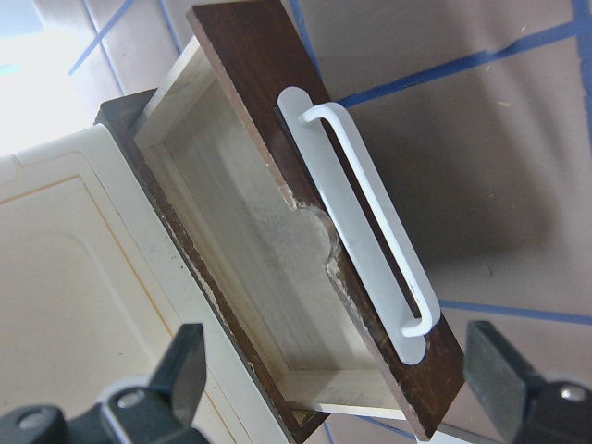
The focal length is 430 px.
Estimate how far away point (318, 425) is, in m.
0.388
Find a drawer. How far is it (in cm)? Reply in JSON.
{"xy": [204, 141], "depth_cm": 41.6}
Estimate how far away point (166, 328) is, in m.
0.348
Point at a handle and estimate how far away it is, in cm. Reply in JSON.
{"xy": [334, 113], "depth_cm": 26.1}
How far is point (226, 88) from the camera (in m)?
0.269
